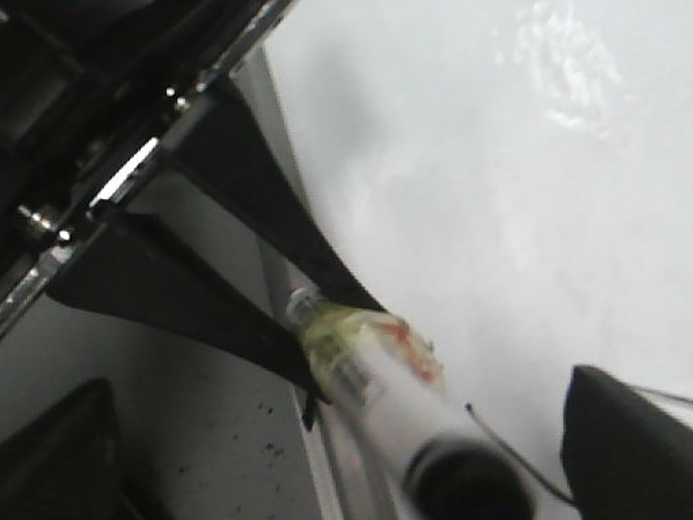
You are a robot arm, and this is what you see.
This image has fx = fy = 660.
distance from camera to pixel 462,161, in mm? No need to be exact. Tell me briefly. Relative to the camera, pixel 462,161 sits at a depth of 243 millimetres.
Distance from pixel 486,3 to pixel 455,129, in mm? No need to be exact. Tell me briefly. The 3D distance between pixel 455,129 and pixel 486,3 comes to 49 millimetres.
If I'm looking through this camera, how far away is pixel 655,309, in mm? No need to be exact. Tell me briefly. From where the picture was taken, pixel 655,309 is about 196 millimetres away.
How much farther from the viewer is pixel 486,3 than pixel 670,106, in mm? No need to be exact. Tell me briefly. The front-to-back separation from pixel 670,106 back to pixel 486,3 is 47 millimetres.
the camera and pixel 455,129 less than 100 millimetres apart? No.
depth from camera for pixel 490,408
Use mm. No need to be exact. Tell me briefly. Measured from the camera, pixel 490,408 is 224 millimetres away.
